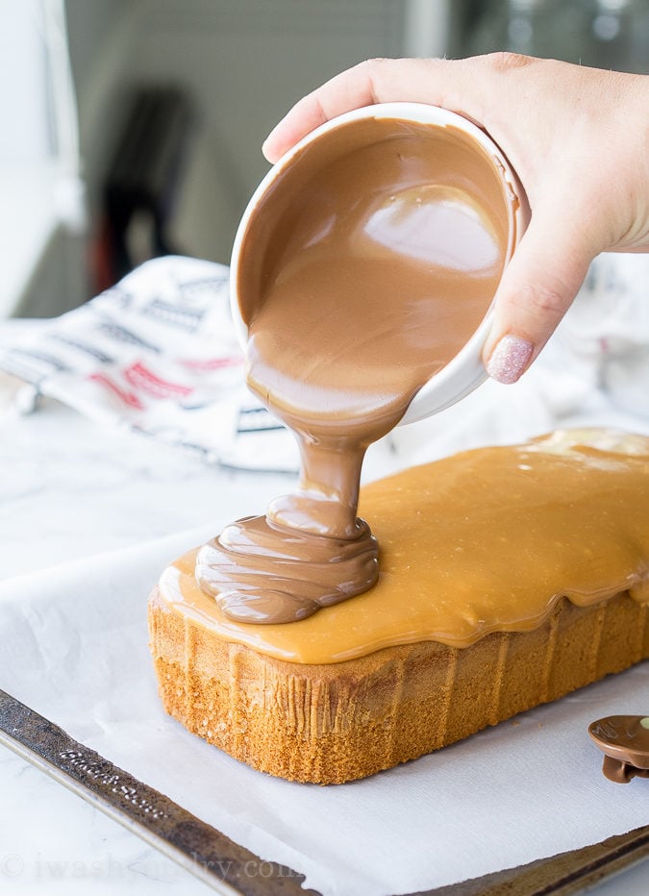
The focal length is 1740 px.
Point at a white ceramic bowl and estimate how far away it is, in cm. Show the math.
Location: (518, 218)
Edges: (357, 109), (461, 397)
Size in pixels = √((461 - 357)² + (397 - 109)²) = 306 px
True size ≈ 11.0 cm
Depth = focal length × true size / size in pixels = 1740 × 11.0 / 306 = 62.5 cm
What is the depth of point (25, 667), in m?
0.686
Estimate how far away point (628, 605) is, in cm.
71.4
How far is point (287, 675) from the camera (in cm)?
62.1
